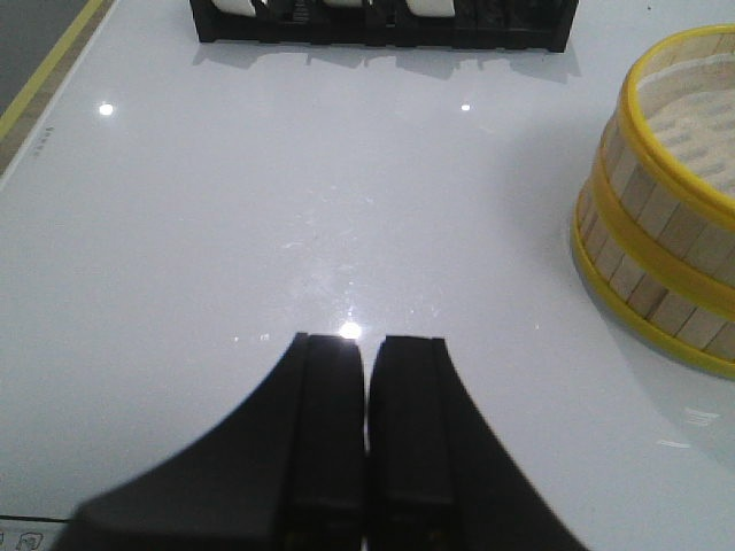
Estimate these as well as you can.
Give the depth of point 520,284 relative to the camera.
Approximately 42.3 cm

Give the depth of point 53,411 relative to the camera.
Approximately 36.0 cm

Give the depth of point 594,281 relative to the camera.
Approximately 41.2 cm

Give the depth of point 672,109 relative to the camera.
Approximately 36.5 cm

Give the depth of point 324,208 relative to the camera.
Approximately 47.4 cm

Give the depth of point 385,119 relative to the camera.
Approximately 54.9 cm

What's the depth to point 404,72?
Approximately 59.9 cm

